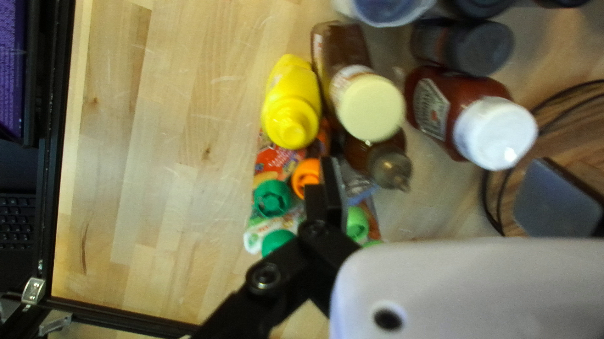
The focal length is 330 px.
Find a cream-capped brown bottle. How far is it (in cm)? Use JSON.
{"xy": [367, 106], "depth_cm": 18.0}
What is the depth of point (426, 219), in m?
0.459
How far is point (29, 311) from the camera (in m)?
0.462
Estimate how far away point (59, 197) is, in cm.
42.3
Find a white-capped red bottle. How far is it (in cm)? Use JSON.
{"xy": [494, 131], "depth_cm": 24.5}
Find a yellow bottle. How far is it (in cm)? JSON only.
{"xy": [290, 104], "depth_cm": 24.5}
